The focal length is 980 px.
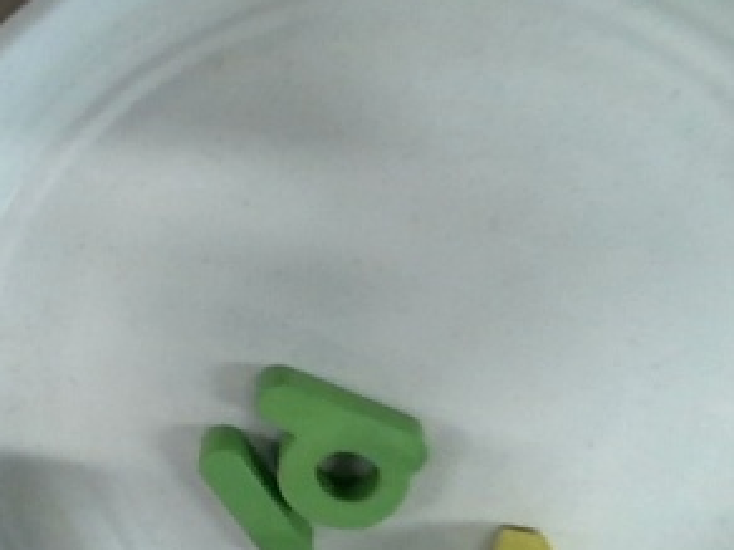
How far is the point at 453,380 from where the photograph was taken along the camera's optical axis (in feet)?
0.587

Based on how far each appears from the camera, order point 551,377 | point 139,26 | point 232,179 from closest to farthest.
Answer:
point 139,26 → point 232,179 → point 551,377

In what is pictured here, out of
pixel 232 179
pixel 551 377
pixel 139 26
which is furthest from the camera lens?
pixel 551 377

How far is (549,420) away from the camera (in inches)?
7.24

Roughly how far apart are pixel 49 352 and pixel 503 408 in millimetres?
83

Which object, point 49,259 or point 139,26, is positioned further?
point 49,259

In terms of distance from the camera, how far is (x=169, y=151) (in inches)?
6.17

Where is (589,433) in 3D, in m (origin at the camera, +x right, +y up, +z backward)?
(0.040, -0.029, -0.186)

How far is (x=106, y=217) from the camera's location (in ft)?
0.525

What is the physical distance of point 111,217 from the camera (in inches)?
6.30

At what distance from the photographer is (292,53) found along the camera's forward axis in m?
0.152

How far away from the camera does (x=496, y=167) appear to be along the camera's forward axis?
164 mm

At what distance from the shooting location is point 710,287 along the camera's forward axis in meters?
0.176

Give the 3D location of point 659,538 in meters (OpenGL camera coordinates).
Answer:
(0.056, -0.051, -0.196)

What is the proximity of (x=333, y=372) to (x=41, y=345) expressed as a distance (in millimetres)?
52

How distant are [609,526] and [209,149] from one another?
106 mm

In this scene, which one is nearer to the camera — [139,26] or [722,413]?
[139,26]

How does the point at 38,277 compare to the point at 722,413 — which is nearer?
the point at 38,277

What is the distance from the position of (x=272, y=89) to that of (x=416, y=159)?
2.6cm

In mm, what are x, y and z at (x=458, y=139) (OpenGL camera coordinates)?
(14, 22, -162)

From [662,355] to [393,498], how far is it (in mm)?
54

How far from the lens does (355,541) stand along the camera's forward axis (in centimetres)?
19.1

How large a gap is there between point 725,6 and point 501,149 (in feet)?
0.123
